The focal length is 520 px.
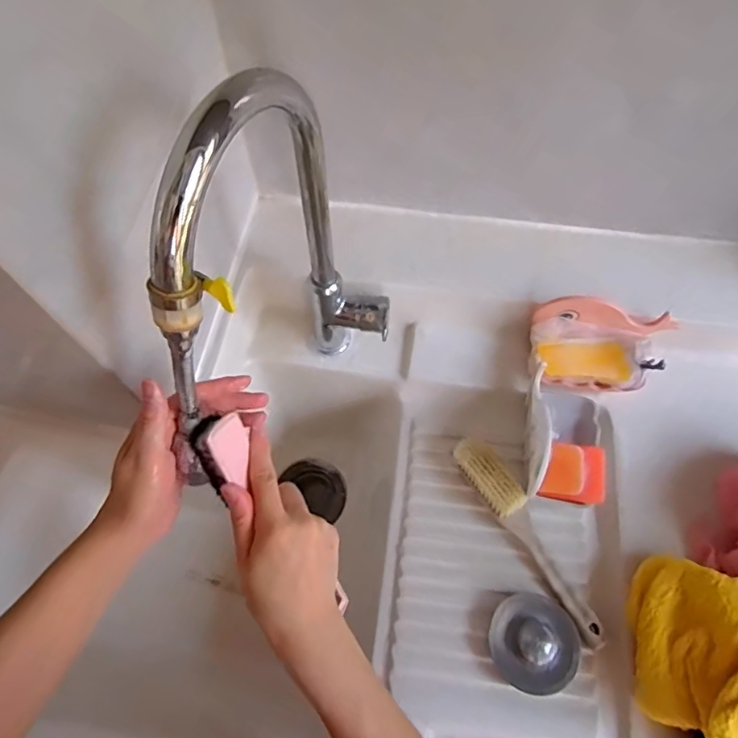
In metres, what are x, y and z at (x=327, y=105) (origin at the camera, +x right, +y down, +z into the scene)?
(-0.044, -0.279, 0.544)

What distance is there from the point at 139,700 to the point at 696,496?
690 millimetres

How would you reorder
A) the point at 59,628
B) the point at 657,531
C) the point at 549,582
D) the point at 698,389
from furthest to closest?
the point at 698,389, the point at 657,531, the point at 549,582, the point at 59,628

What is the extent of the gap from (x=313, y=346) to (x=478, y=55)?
36.2 centimetres

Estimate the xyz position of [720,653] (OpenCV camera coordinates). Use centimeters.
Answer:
(29.4, 23.8, 43.0)

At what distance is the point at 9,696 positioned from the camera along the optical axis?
0.34m

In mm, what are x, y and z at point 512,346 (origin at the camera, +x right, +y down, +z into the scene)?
(169, -26, 607)

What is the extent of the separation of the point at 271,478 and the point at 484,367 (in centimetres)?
31.4

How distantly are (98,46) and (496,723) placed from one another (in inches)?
24.49

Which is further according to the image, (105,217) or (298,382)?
(298,382)

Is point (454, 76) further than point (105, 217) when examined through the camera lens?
Yes

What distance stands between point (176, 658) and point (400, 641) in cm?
33.5

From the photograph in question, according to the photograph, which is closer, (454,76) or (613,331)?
(454,76)

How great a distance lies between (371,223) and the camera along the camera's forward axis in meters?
0.64

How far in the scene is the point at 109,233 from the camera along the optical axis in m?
0.38

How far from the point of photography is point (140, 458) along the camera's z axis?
36.2 cm

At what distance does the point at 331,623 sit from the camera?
0.39 m

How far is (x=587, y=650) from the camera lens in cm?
48.5

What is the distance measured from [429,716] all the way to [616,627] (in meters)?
0.20

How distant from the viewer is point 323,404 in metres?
0.68

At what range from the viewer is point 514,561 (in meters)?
0.52

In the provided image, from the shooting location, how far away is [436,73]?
52.8 cm

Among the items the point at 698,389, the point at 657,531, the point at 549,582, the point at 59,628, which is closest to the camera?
the point at 59,628
